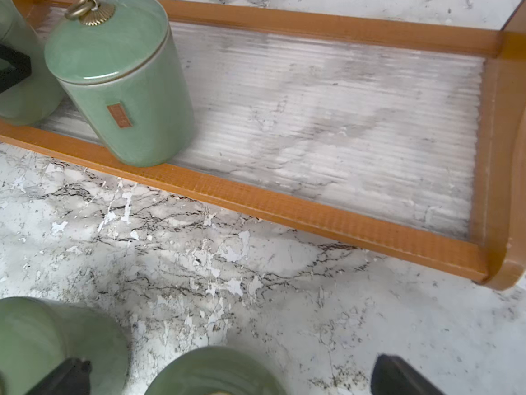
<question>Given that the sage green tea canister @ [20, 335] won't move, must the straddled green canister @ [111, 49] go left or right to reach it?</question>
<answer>left</answer>
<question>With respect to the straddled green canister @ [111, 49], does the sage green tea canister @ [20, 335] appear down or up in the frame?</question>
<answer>down</answer>
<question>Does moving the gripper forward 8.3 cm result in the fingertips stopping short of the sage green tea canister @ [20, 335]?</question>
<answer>no</answer>
